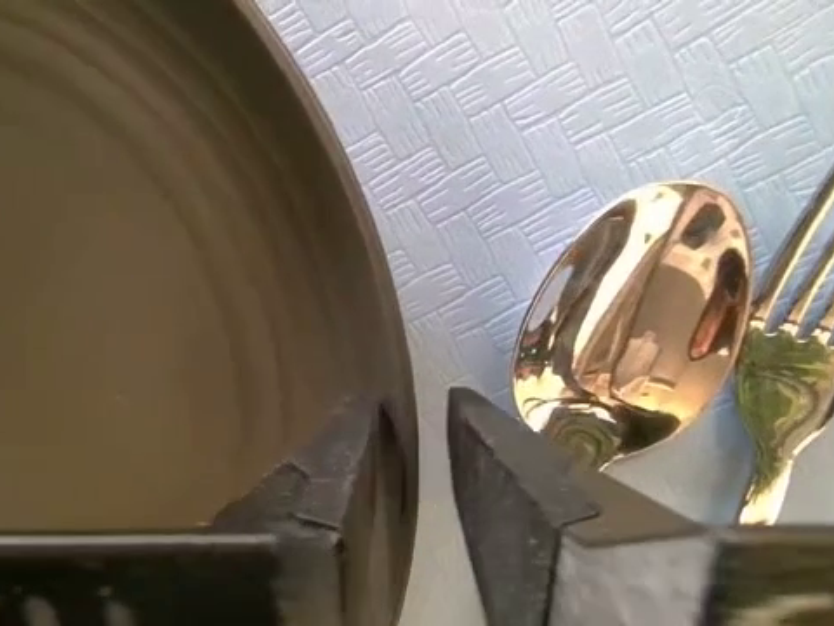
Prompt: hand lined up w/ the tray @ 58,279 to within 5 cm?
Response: no

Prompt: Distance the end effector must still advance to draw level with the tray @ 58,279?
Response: 1.1 in

